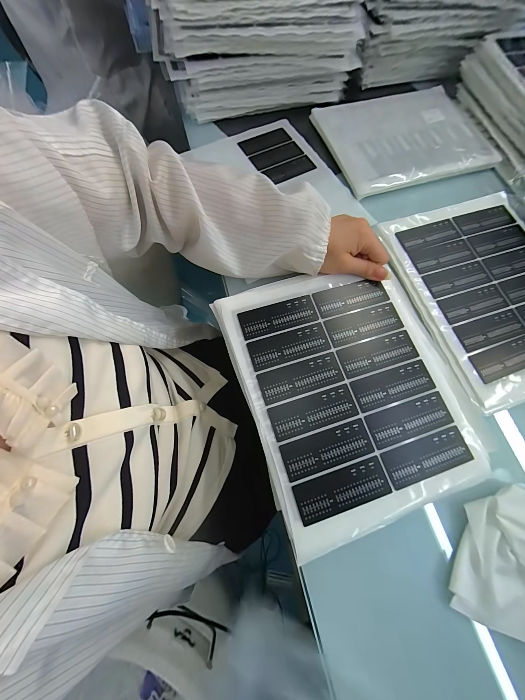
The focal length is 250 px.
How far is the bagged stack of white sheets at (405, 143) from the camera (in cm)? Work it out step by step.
Edges: (310, 114), (500, 160)
Real size ≈ 33.8 cm
Size in the image = √((500 - 310)² + (160 - 114)²) = 195 px
Distance from the camera = focal length · real size / size in the image = 250 · 33.8 / 195 = 43.3 cm
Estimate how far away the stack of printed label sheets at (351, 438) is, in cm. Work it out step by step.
Edges: (292, 277), (380, 528)
Real size ≈ 30.0 cm
Size in the image = √((380 - 292)² + (528 - 277)²) = 266 px
Distance from the camera = focal length · real size / size in the image = 250 · 30.0 / 266 = 28.2 cm
